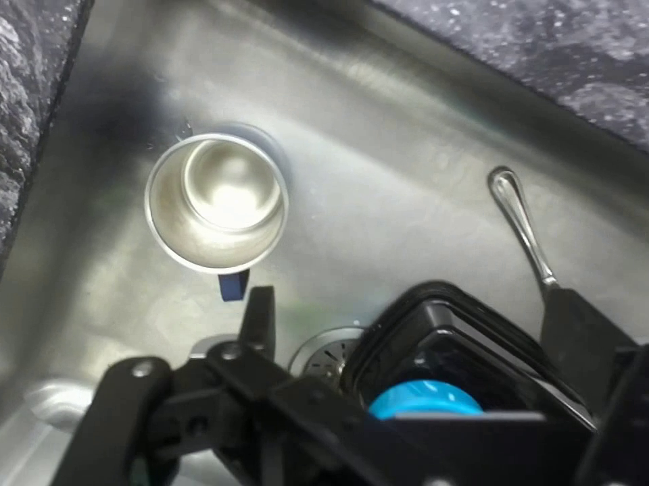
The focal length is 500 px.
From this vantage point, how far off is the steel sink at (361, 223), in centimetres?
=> 40.4cm
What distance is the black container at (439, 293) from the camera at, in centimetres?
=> 41.2cm
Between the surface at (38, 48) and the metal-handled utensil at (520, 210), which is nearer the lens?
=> the surface at (38, 48)
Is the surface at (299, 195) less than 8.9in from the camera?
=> nope
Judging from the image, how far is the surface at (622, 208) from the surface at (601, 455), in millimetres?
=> 367mm
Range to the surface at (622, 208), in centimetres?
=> 38.5cm
